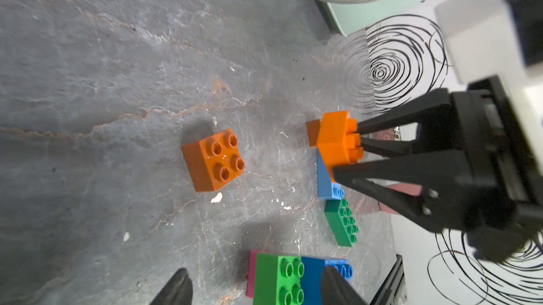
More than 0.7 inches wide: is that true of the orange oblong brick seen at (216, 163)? yes
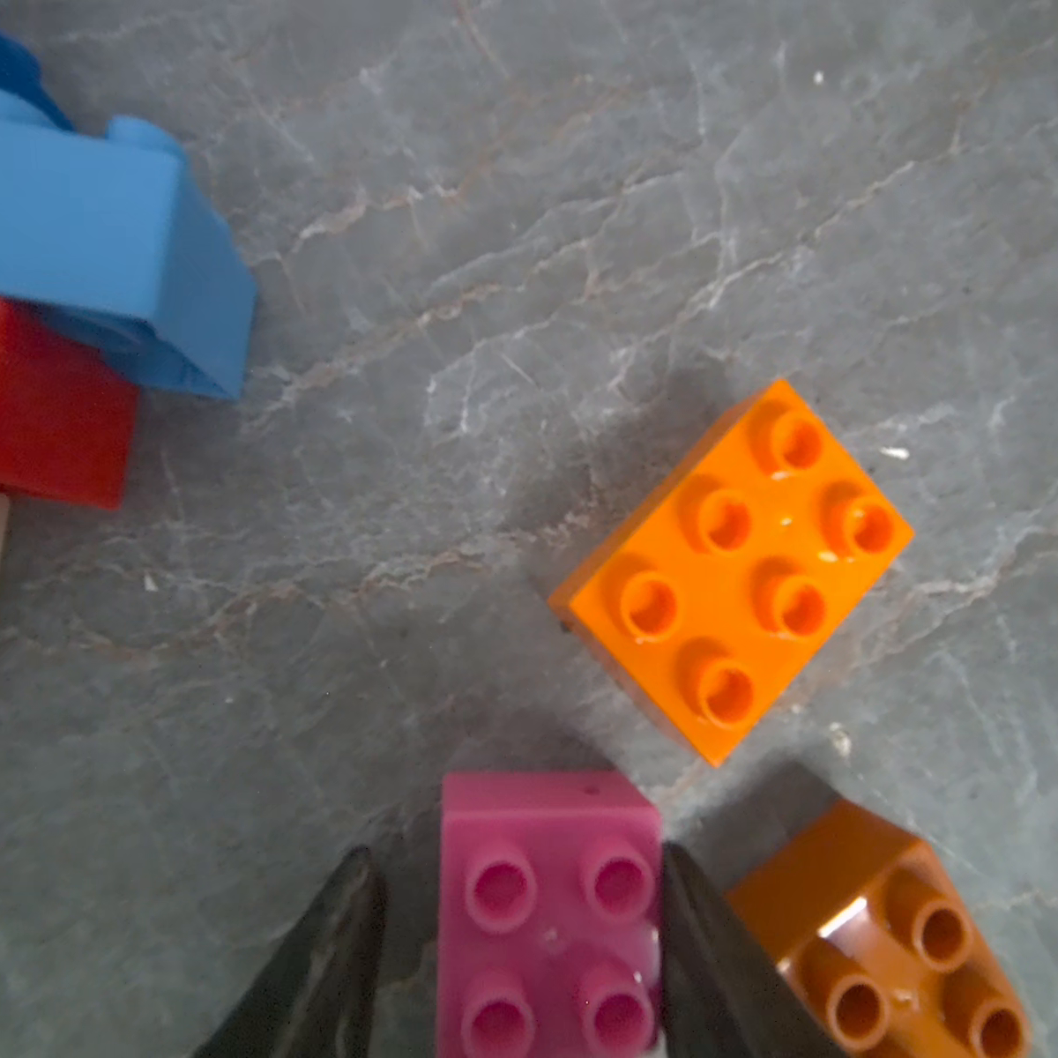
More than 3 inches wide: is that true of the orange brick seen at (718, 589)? no
